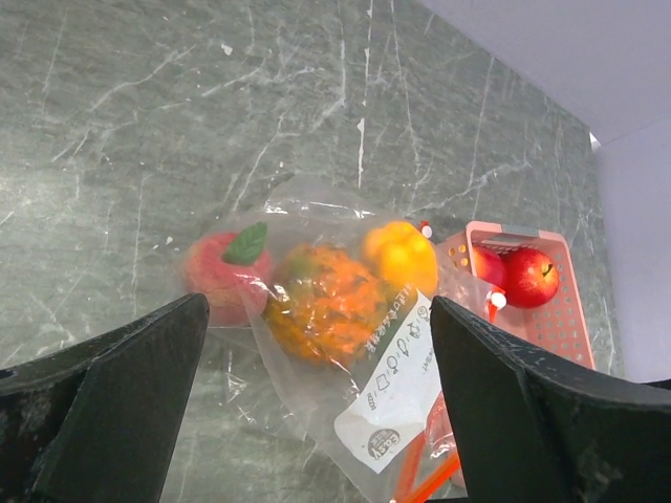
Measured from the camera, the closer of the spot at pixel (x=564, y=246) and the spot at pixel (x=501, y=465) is the spot at pixel (x=501, y=465).
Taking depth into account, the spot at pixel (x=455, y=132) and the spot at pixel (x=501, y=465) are 59.7 cm apart.
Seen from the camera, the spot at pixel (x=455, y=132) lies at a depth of 61.8 cm.
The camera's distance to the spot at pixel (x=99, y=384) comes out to 8.2 cm.
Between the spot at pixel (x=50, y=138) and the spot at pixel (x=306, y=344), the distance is 25.9 cm.
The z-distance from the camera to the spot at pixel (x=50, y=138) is 32.2 cm.
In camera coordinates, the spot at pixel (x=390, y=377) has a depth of 29.0 cm.
